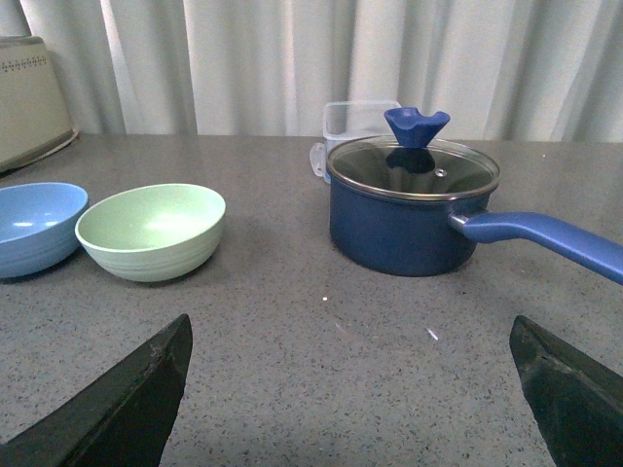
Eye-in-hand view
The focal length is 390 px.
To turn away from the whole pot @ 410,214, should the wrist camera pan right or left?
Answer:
left
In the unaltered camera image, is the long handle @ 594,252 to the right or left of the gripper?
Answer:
right
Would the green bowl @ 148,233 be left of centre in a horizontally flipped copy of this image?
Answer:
no
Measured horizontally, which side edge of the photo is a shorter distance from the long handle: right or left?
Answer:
right
